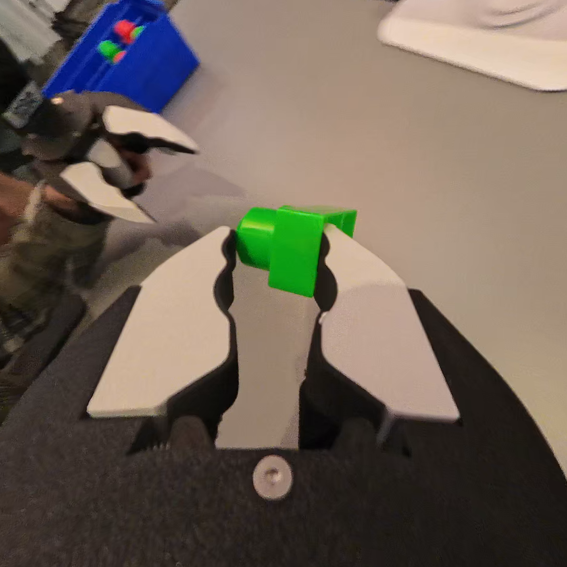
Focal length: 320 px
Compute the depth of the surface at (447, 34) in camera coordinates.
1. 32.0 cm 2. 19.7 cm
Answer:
1
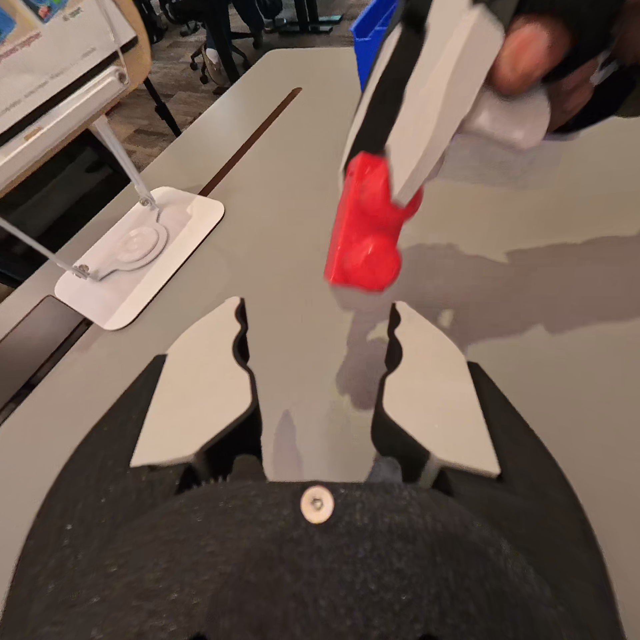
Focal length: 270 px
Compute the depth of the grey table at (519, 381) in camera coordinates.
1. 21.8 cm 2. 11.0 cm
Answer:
1
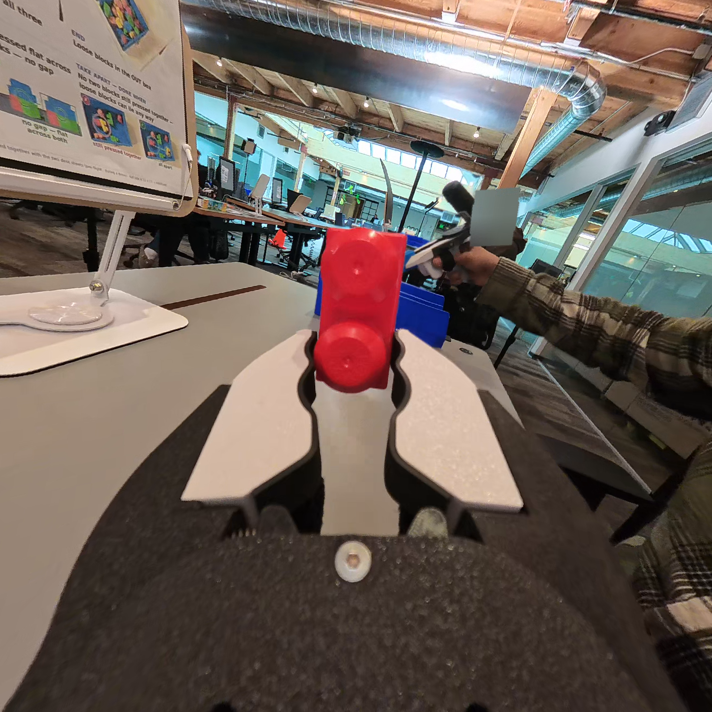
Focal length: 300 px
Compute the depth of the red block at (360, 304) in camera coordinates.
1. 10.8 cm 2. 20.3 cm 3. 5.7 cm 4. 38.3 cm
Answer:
1
